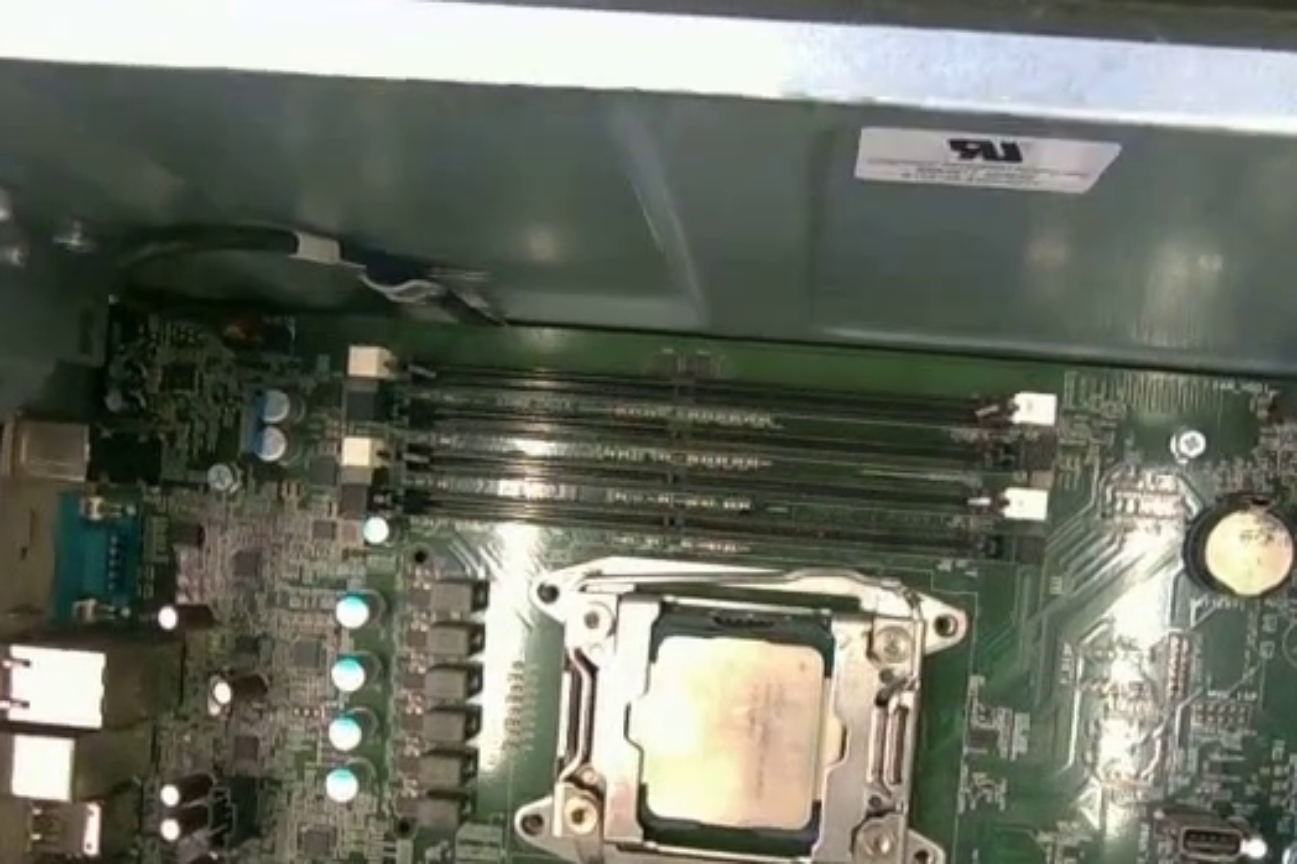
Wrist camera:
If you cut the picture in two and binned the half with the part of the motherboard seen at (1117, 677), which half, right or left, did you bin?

right

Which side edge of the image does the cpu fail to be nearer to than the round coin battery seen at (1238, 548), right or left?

right

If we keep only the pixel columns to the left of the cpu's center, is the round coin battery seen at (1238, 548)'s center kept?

no

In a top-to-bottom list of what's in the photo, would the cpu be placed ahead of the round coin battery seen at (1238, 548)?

no

